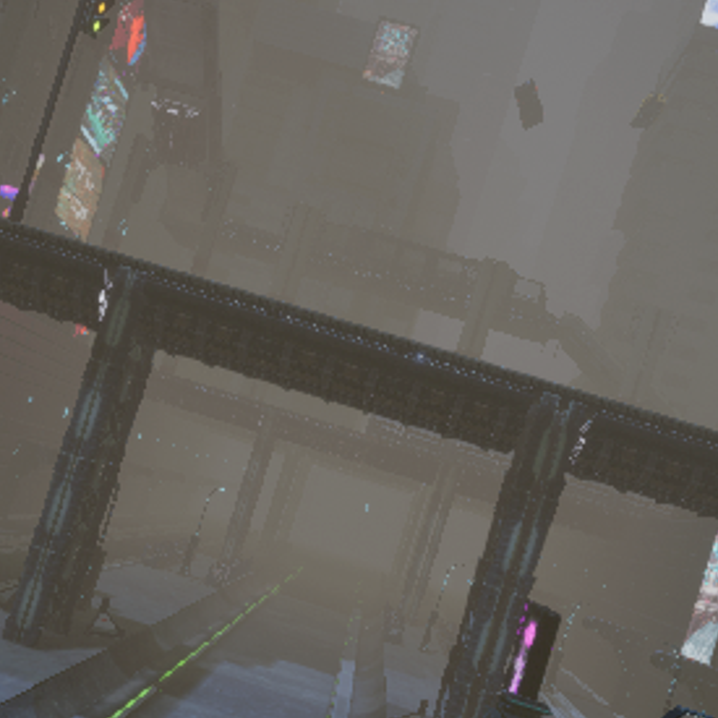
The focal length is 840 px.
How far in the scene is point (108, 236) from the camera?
223ft

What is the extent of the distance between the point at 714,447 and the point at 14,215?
24306mm

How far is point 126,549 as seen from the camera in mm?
51980

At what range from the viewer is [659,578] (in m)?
48.9

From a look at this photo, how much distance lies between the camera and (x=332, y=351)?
82.8ft

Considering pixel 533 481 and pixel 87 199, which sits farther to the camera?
pixel 87 199

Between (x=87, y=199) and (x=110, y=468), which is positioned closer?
(x=110, y=468)

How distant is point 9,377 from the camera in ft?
155

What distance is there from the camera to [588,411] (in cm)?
2638

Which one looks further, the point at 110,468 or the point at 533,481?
the point at 110,468

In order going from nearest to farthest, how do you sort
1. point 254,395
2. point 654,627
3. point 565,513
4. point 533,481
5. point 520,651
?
point 520,651, point 533,481, point 654,627, point 565,513, point 254,395

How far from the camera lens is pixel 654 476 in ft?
80.8

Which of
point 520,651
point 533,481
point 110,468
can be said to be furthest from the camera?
point 110,468

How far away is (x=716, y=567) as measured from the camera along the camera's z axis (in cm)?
4054

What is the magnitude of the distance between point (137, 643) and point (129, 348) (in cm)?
1200

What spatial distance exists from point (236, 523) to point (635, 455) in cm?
3962

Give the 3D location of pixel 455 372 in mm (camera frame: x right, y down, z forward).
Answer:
(2800, 575, 24774)

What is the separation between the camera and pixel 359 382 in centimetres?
2531

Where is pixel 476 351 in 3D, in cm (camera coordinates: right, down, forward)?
(977, -7, 7130)

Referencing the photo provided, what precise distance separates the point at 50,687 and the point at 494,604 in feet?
42.6

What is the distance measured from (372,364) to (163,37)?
44.7 metres

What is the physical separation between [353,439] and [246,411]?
8094 mm

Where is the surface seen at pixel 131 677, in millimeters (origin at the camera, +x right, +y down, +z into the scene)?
(-7387, 10423, 25615)
